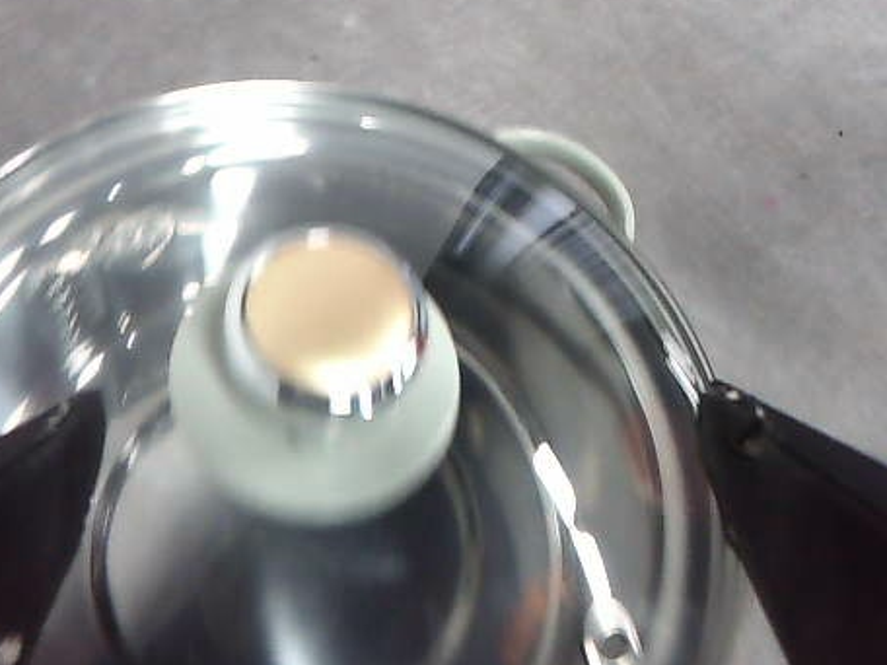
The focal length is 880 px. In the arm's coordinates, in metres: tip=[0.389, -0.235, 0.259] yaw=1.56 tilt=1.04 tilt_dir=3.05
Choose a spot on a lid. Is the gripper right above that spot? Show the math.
Lid: at (257, 413)
Going straight down, the gripper lands at: (338, 661)
Error right in the image ≈ -0.025 m
Error up in the image ≈ 0.034 m
Image right, in the arm's axes = (cos(yaw), sin(yaw)) = (cos(1.56), sin(1.56)) = (0.011, 1.000)
Image up, in the arm's axes = (-sin(yaw), cos(yaw)) = (-1.000, 0.011)
Move = error right × image right + error up × image up = -0.025 × (0.011, 1.000) + 0.034 × (-1.000, 0.011) = (-0.034, -0.025) m
Target = tip + move = (0.389, -0.235) + (-0.034, -0.025) = (0.355, -0.260) m
Distance to move = √((-0.034)² + (-0.025)²) = 0.042 m
Lined up (within 0.02 m)? 0.042 ≥ 0.02, so no
